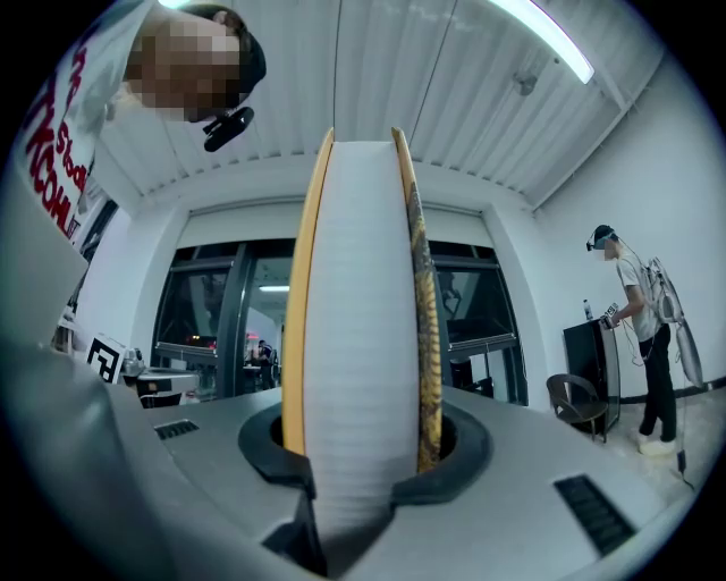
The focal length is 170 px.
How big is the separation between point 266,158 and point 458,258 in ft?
7.497

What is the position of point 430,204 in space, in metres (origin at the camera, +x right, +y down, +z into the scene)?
(0.738, -0.972, 1.738)

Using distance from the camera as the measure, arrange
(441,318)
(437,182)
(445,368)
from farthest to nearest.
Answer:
(437,182)
(441,318)
(445,368)

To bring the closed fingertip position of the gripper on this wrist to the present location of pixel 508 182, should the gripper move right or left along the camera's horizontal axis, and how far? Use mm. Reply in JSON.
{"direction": "right", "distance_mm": 1943}

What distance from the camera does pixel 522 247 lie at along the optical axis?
1.457 meters

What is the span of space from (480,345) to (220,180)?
304.0cm

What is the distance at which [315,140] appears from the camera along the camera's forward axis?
1304 mm

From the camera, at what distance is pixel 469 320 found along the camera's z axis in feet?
4.719

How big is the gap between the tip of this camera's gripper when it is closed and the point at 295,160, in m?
2.018

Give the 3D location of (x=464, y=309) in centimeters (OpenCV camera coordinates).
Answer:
(93.6, 17.1, 147.2)

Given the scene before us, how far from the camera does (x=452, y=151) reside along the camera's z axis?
55.80 inches

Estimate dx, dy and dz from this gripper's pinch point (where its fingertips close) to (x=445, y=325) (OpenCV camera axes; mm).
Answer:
(666, 226, 1208)

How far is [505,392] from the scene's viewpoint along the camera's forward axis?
1390 millimetres

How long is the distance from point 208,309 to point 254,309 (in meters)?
0.437

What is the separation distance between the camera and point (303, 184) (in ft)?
4.801

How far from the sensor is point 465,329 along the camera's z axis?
1400mm

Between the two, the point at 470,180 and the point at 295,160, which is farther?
the point at 470,180

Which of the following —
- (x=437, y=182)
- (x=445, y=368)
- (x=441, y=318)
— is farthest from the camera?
(x=437, y=182)

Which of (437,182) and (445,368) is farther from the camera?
(437,182)

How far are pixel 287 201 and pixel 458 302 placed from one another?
197.7 cm

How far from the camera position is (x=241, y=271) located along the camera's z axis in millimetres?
1346

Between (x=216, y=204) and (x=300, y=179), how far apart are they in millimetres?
1086

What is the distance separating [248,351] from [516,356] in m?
2.634

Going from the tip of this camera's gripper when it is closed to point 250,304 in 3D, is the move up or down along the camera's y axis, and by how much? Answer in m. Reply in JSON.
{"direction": "down", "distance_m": 0.078}

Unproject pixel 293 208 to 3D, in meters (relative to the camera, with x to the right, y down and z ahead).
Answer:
(-0.724, -0.838, 1.557)

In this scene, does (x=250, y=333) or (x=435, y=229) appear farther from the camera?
(x=435, y=229)

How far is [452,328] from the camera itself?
1384 mm
